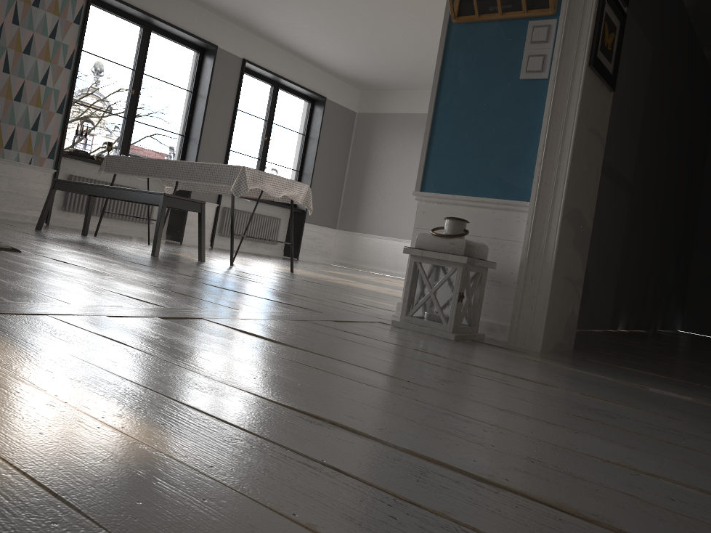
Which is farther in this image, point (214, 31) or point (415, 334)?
point (214, 31)

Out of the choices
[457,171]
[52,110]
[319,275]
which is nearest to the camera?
[457,171]

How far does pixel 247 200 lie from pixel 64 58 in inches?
128

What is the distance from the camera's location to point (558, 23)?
2601 mm

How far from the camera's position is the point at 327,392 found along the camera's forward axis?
3.98 ft

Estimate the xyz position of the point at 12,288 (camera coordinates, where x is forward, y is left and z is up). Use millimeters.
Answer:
(1858, 987, -63)

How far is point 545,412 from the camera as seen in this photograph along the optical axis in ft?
4.55

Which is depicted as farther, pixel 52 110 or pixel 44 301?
pixel 52 110

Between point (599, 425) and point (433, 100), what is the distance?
1974 mm

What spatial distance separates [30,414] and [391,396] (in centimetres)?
67

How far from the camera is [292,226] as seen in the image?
560 cm

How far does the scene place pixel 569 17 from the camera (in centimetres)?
259

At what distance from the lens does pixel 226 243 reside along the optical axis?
9317mm

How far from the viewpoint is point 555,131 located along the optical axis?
2.60 metres

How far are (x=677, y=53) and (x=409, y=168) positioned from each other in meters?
4.87

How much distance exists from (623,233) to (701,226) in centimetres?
333

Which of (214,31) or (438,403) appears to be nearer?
(438,403)

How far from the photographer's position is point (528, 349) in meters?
2.60

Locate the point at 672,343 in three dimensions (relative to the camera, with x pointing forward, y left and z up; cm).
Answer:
(486, -238, -57)

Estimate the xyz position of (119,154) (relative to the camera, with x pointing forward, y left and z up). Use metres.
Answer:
(7.62, 2.82, 1.34)

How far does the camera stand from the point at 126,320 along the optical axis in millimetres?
1645

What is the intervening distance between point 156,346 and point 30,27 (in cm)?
631

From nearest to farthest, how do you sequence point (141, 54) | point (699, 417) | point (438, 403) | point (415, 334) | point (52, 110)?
1. point (438, 403)
2. point (699, 417)
3. point (415, 334)
4. point (52, 110)
5. point (141, 54)
